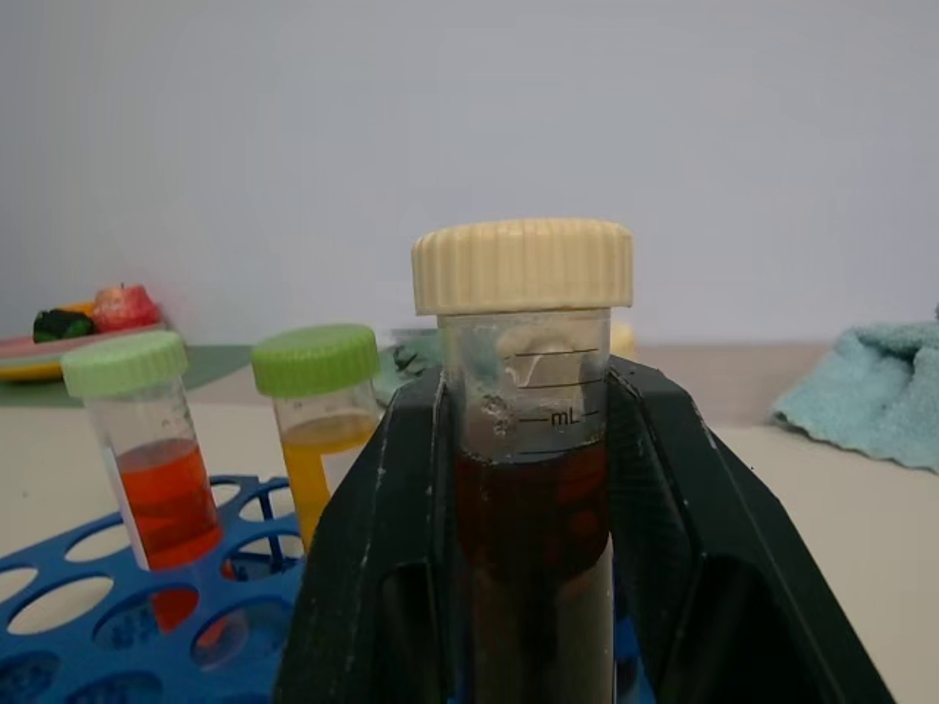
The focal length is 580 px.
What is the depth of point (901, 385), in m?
0.34
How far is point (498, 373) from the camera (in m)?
0.08
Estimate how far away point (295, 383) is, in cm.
15.7
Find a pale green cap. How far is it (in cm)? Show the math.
Location: (301, 363)
Edge pixels: (255, 370), (376, 350)
Apparent size = sqrt((376 - 255)^2 + (370 - 350)^2) = 123 px
Real size ≈ 3.4 cm
Depth = focal length * real size / apparent size = 580 * 3.4 / 123 = 16.0 cm
